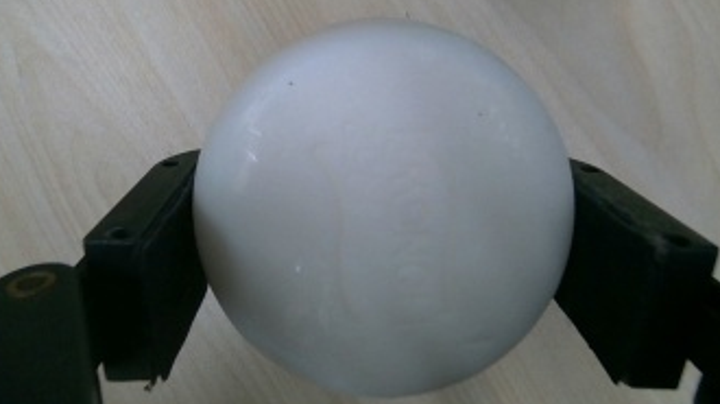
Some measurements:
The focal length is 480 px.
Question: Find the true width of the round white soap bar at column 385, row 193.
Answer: 6.1 cm

